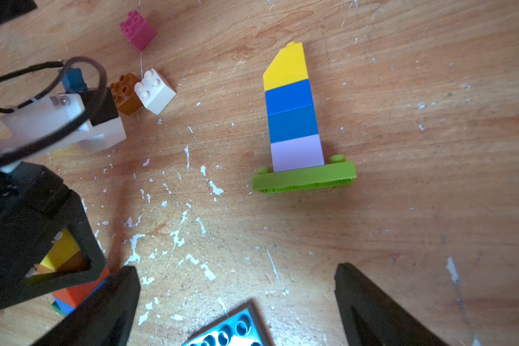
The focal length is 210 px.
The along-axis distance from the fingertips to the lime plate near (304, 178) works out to 5.0 cm.
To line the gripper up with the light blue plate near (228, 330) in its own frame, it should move 0.6 cm left and 8.3 cm down.
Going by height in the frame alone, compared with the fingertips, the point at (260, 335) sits lower.
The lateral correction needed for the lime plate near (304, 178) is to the right.
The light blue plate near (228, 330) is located 8.5 cm from the end effector's fingertips.
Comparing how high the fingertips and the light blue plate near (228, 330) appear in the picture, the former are higher.
